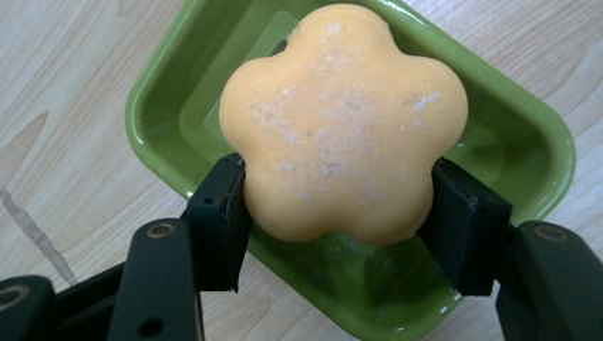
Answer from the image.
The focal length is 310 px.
In reality, the flower-shaped orange soap is 5.7 centimeters wide.
Measured point to point, the flower-shaped orange soap at column 344, row 110 and the green dish at column 377, row 287 are 8.1 centimeters apart.
Seen from the camera, of the flower-shaped orange soap and the green dish the further one is the green dish.
